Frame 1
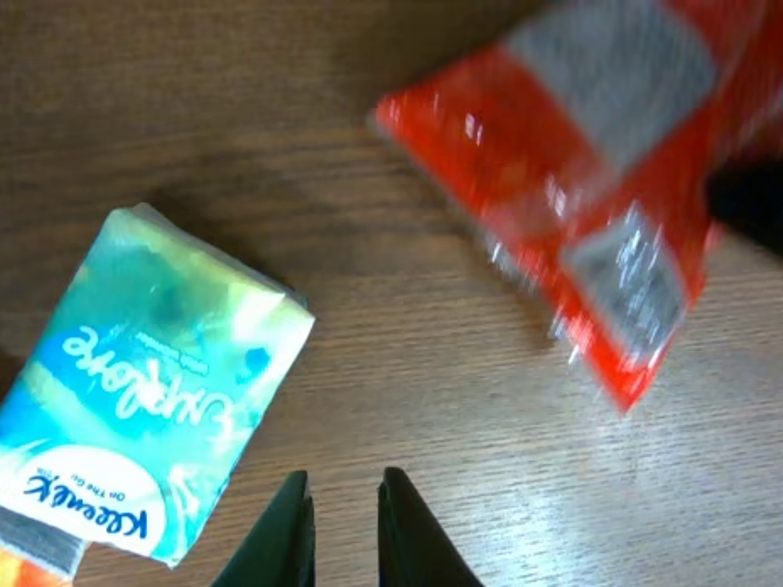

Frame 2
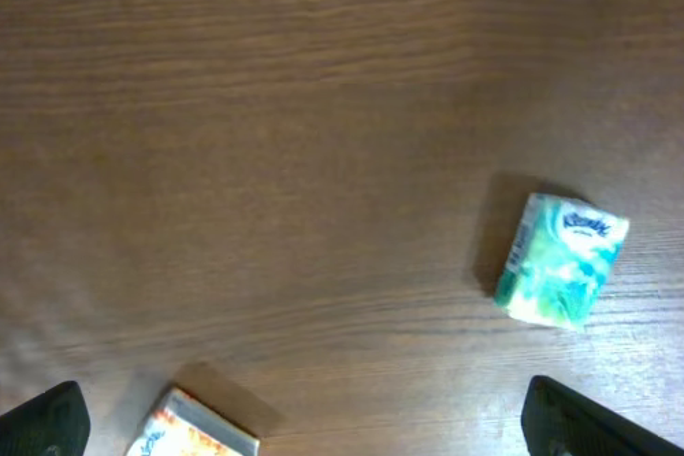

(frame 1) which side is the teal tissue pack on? left
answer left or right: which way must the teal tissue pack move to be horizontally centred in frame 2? left
